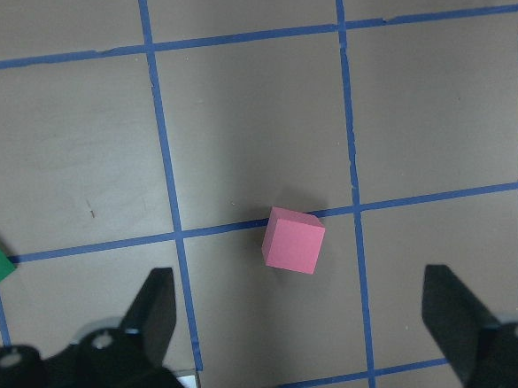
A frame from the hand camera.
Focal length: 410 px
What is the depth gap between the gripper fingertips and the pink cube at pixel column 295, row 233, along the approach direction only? Still 31.2 centimeters.
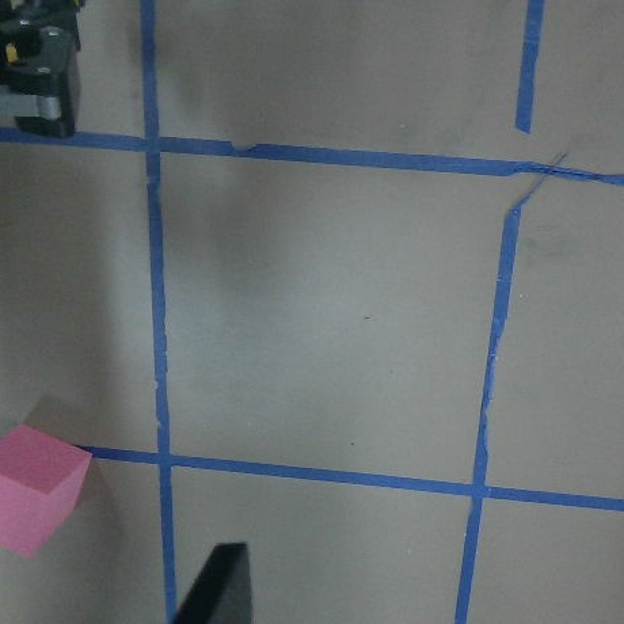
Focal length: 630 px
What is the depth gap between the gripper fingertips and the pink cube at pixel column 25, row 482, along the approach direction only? Still 26.4 centimeters.
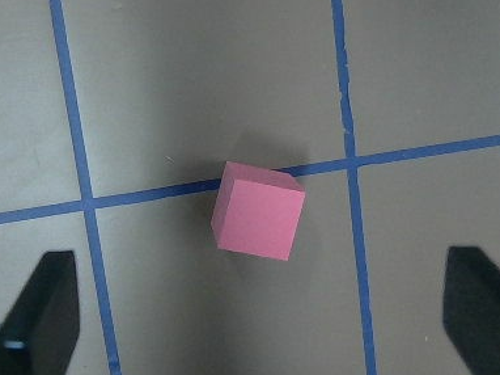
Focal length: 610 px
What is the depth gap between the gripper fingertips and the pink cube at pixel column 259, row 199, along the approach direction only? Still 31.2 centimeters.
